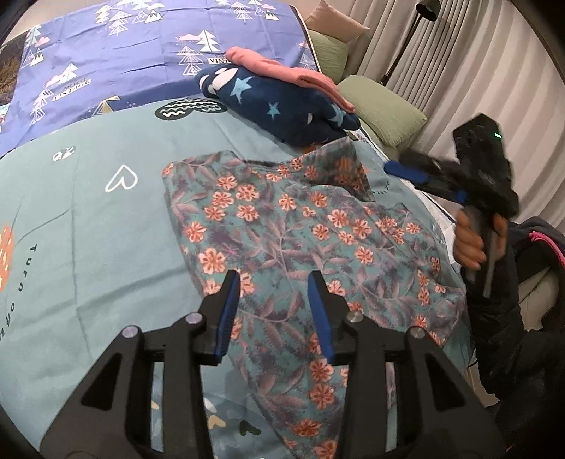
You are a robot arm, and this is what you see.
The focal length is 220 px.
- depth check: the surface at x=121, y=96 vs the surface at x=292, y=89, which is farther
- The surface at x=121, y=96
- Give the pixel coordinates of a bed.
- x=88, y=219
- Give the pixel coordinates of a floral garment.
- x=300, y=230
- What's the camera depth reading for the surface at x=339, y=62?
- About 1039 millimetres
